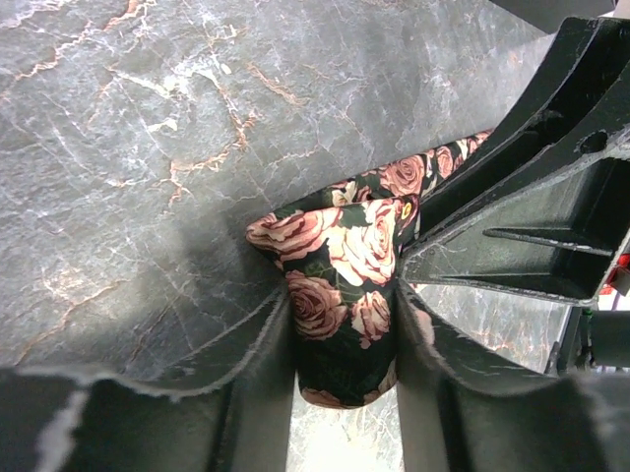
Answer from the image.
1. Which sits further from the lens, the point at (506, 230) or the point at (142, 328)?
The more distant is the point at (506, 230).
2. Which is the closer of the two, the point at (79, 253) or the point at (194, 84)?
The point at (79, 253).
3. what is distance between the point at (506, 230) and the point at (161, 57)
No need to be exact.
~13 centimeters
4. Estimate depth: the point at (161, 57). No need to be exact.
Approximately 13 centimeters.
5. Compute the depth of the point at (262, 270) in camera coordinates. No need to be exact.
Roughly 15 centimeters.
